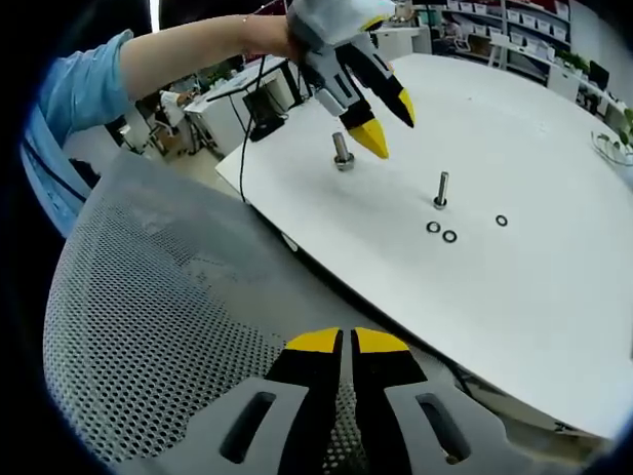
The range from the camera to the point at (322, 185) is 36 cm.
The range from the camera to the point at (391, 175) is 32 cm.
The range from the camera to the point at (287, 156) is 46 cm.
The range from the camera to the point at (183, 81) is 270 cm.
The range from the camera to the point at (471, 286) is 19 cm.
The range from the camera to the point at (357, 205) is 31 cm.
